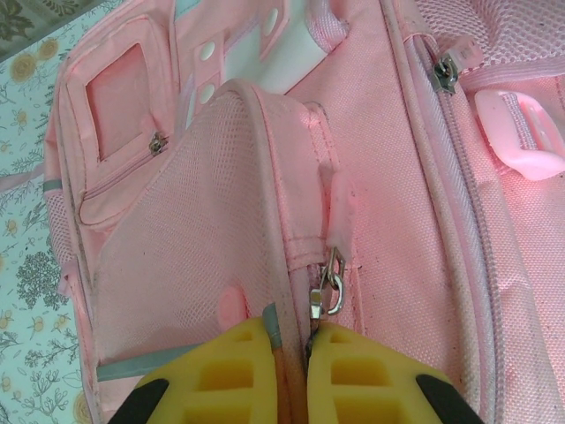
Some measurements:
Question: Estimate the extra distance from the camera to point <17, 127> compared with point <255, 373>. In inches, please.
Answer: 13.6 in.

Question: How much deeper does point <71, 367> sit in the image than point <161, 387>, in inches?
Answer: 11.1 in.

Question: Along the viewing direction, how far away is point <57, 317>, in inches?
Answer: 14.0 in.

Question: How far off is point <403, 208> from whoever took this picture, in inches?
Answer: 4.7 in.

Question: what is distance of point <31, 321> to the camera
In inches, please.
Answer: 14.3 in.

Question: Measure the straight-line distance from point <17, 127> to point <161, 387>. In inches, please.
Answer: 18.9 in.

